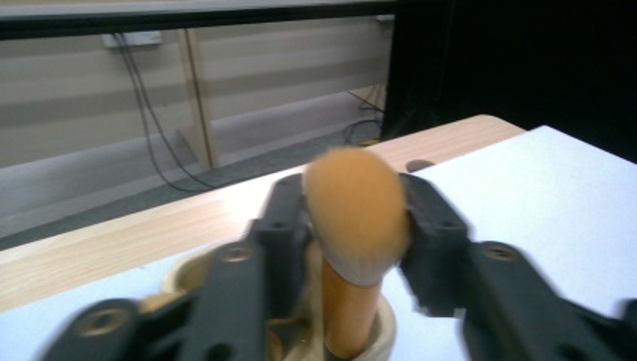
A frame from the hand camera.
So how far is pixel (x=92, y=154) from the brush located at (x=353, y=226), in centimeters?
~155 centimetres
How much larger is the depth of pixel (x=92, y=154) than that of pixel (x=356, y=250), in centimeters?
The gap is 124 centimetres.
Pixel (x=368, y=131) is how far from pixel (x=166, y=218), in centimeters?
Roughly 170 centimetres in a straight line.
State how much farther from the camera pixel (x=368, y=131) is than the brush located at (x=353, y=226). In centimeters, please.
Something like 187 centimetres.
